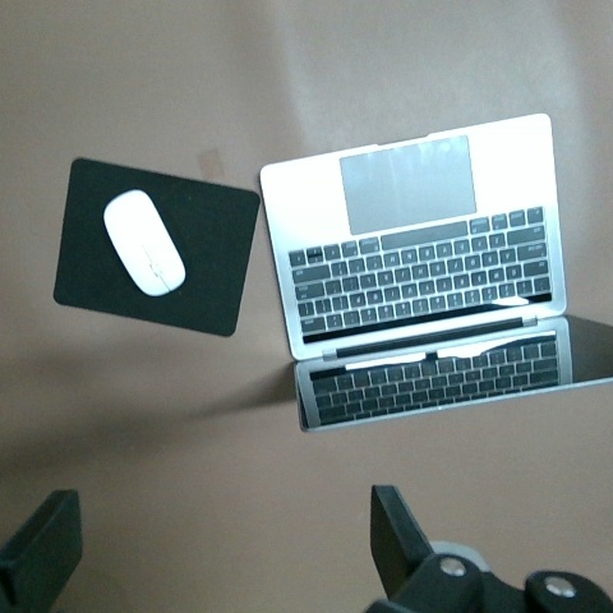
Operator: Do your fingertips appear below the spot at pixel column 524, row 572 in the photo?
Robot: No.
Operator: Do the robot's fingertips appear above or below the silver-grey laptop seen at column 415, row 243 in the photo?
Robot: In the photo, the robot's fingertips are below the silver-grey laptop seen at column 415, row 243.
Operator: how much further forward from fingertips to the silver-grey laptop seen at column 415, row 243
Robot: 37.0 centimetres.
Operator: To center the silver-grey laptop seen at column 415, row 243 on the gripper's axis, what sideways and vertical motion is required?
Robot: Move 17.5 centimetres right and 10.3 centimetres up.
